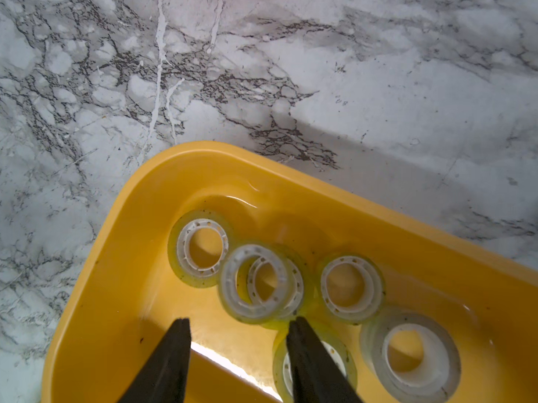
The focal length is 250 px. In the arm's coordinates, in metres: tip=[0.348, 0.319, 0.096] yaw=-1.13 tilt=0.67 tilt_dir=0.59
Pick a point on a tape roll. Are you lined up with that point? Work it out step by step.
Tape roll: at (423, 387)
Spot straight below the gripper: (252, 307)
Error right in the image ≈ 0.097 m
Error up in the image ≈ -0.039 m
Image right, in the arm's axes = (cos(yaw), sin(yaw)) = (cos(-1.13), sin(-1.13)) = (0.427, -0.904)
Image up, in the arm's axes = (-sin(yaw), cos(yaw)) = (0.904, 0.427)
Move = error right · image right + error up · image up = 0.097 · (0.427, -0.904) + (-0.039) · (0.904, 0.427) = (0.006, -0.104) m
Target = tip + move = (0.348, 0.319) + (0.006, -0.104) = (0.354, 0.215) m
Length of the move = √(0.006² + (-0.104)²) = 0.104 m
Lined up (within 0.02 m)? 0.104 ≥ 0.02, so no
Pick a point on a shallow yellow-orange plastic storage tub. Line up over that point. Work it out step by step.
Shallow yellow-orange plastic storage tub: at (523, 324)
Spot straight below the gripper: (252, 307)
Error right in the image ≈ 0.148 m
Error up in the image ≈ -0.005 m
Image right, in the arm's axes = (cos(yaw), sin(yaw)) = (cos(-1.13), sin(-1.13)) = (0.427, -0.904)
Image up, in the arm's axes = (-sin(yaw), cos(yaw)) = (0.904, 0.427)
Move = error right · image right + error up · image up = 0.148 · (0.427, -0.904) + (-0.005) · (0.904, 0.427) = (0.059, -0.136) m
Target = tip + move = (0.348, 0.319) + (0.059, -0.136) = (0.407, 0.183) m
Length of the move = √(0.059² + (-0.136)²) = 0.148 m
Already lined up (within 0.02 m)? 0.148 ≥ 0.02, so no
